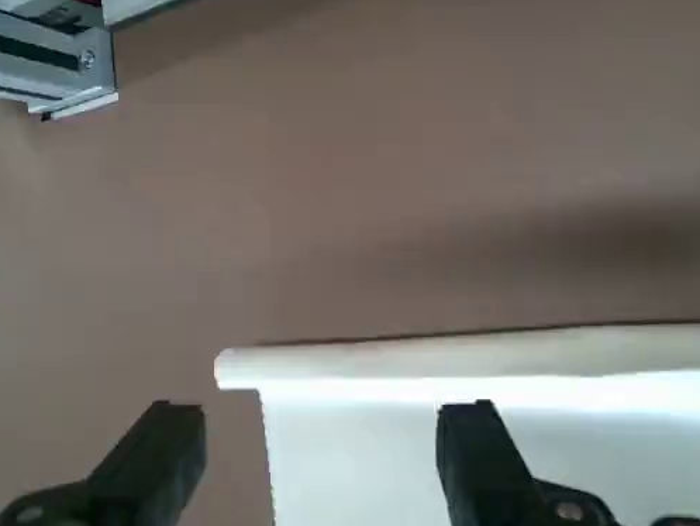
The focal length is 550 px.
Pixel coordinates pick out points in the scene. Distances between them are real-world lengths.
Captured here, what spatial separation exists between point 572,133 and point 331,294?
0.444 ft

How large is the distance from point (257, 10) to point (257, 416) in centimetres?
22.4

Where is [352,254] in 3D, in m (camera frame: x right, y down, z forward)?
(0.001, -0.004, 0.271)

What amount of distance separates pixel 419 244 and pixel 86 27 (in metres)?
0.279

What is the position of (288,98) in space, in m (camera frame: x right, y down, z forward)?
(-0.033, -0.087, 0.285)

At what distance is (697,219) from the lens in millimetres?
200

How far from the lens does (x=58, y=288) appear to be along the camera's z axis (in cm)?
38.7

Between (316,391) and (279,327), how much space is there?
3.9 cm

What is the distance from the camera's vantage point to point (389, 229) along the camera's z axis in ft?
0.857

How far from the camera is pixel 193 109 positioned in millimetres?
318

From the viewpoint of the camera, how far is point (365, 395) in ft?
0.891

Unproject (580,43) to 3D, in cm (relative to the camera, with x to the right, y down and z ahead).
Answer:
(9.4, -8.9, 21.5)

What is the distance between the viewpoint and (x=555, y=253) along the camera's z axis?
225 mm

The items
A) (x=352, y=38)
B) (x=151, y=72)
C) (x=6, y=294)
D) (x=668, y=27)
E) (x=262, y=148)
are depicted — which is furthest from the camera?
(x=6, y=294)

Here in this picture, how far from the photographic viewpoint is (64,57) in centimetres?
34.7

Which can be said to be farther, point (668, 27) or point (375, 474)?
point (375, 474)

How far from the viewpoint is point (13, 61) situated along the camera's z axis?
1.060ft

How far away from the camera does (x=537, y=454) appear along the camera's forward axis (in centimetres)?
23.3

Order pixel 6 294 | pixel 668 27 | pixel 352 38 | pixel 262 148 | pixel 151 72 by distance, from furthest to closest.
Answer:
1. pixel 6 294
2. pixel 151 72
3. pixel 262 148
4. pixel 352 38
5. pixel 668 27

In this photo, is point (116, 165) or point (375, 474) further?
point (116, 165)

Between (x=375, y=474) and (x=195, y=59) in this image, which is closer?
(x=375, y=474)

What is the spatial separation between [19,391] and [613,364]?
0.412 metres

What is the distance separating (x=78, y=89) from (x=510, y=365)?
1.032 feet
